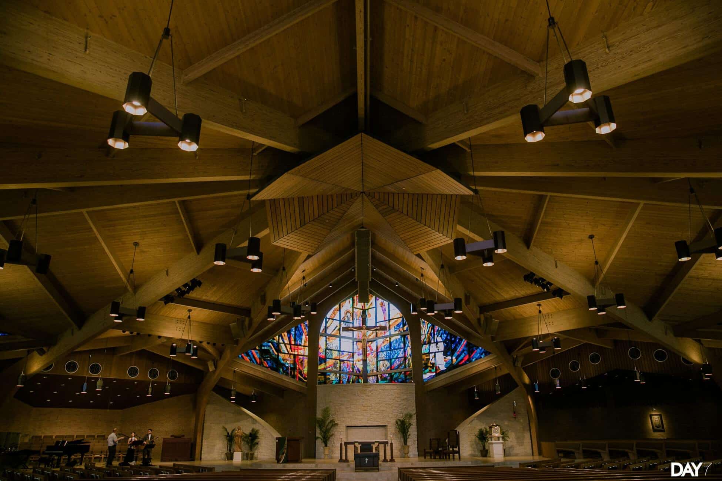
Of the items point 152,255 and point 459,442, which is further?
point 459,442

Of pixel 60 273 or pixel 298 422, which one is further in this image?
pixel 298 422

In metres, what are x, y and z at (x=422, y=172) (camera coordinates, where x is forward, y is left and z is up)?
(7.96, -1.07, 1.17)

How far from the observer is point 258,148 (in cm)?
834

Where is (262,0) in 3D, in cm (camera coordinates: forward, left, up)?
(560, 120, 292)

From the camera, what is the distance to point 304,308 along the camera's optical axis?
43.7 ft

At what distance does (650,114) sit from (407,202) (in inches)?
173

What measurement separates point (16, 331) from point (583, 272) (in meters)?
14.3

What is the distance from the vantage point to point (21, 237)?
8742 millimetres

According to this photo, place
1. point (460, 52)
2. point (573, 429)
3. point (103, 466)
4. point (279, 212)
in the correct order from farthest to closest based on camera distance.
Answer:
point (573, 429)
point (103, 466)
point (279, 212)
point (460, 52)

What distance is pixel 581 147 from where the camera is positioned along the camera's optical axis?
24.1 feet

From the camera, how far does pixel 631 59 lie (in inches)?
197

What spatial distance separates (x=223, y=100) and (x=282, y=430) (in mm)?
18095

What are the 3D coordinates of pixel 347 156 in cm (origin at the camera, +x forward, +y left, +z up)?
(792, 23, 145)

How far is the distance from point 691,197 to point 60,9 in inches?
359

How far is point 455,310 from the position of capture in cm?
1118

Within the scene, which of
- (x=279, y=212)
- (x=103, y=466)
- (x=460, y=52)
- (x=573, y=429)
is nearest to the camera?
(x=460, y=52)

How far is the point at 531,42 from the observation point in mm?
5844

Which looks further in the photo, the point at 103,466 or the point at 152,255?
the point at 103,466

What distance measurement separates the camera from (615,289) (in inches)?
458

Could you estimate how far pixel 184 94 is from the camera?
595cm

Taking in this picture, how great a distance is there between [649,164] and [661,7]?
2571 millimetres

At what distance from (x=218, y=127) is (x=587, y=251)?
881cm
